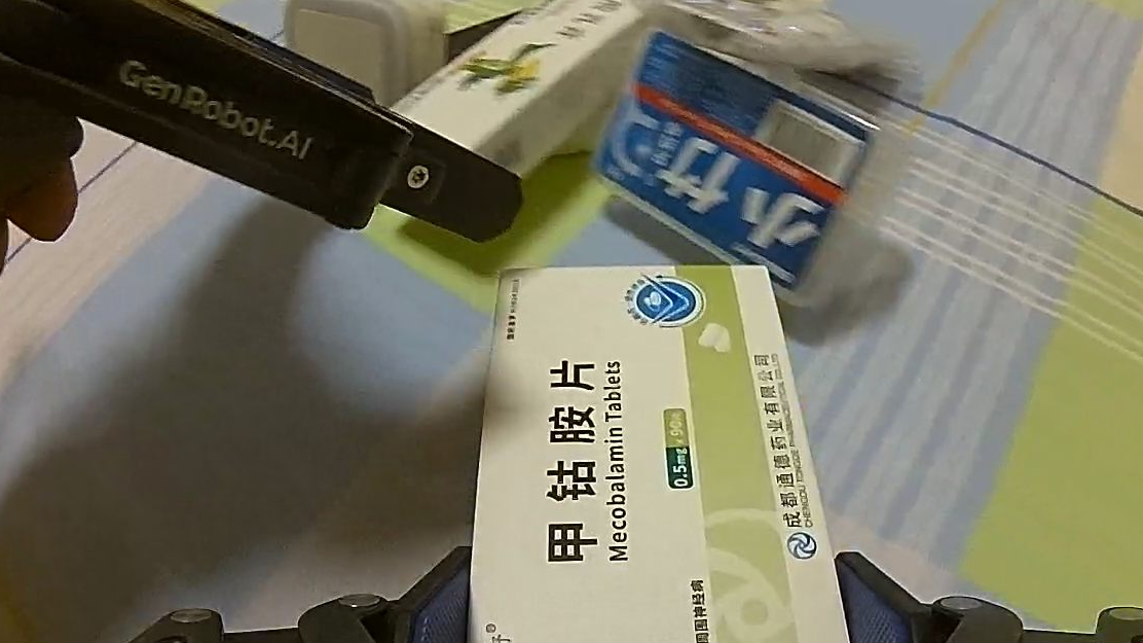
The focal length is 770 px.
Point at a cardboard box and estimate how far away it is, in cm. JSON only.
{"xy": [653, 596], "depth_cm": 12.2}
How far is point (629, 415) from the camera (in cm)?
14.2
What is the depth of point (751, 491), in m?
0.133
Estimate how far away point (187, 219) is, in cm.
24.6
